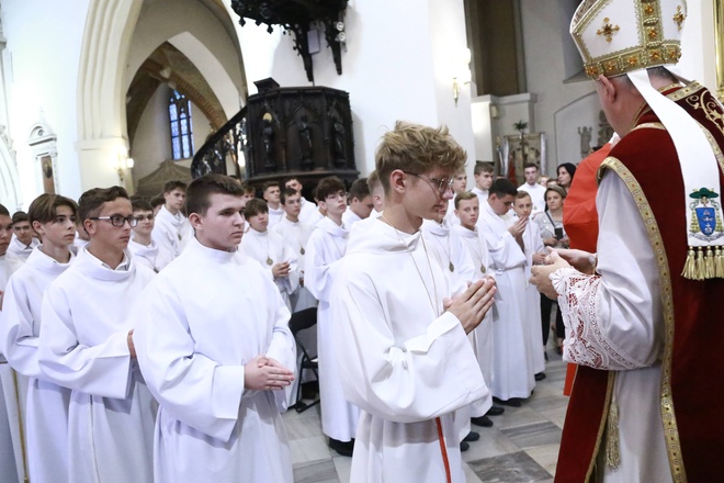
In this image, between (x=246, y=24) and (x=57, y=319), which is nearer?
(x=57, y=319)

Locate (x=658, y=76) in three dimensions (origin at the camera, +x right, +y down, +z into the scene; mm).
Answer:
(925, -515, 1839)

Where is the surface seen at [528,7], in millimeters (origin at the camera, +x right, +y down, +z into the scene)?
(4222, -5945, 15054)

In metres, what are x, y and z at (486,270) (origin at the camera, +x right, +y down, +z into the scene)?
(1.11, 0.26, 5.26)

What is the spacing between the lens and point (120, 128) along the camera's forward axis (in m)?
15.4

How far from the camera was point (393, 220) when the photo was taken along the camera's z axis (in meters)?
2.02

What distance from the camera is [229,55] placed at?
58.7 feet

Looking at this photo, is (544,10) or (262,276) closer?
(262,276)

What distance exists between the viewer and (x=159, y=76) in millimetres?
21338

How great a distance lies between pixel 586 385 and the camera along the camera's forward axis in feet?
6.07

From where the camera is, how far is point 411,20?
856cm

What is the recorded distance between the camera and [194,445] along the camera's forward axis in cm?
228

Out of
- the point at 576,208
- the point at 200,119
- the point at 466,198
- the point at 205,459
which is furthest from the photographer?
the point at 200,119

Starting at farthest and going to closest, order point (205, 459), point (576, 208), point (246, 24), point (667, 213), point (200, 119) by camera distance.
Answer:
point (200, 119) → point (246, 24) → point (576, 208) → point (205, 459) → point (667, 213)

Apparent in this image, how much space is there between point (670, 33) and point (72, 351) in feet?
8.71

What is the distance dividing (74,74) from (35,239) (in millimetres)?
9834

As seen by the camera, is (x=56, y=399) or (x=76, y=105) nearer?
(x=56, y=399)

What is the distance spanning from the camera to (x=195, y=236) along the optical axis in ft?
8.45

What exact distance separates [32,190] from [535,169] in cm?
1377

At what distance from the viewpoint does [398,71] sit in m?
8.80

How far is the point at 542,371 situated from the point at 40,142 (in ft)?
48.0

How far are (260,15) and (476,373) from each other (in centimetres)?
821

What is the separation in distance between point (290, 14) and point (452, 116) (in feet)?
9.49
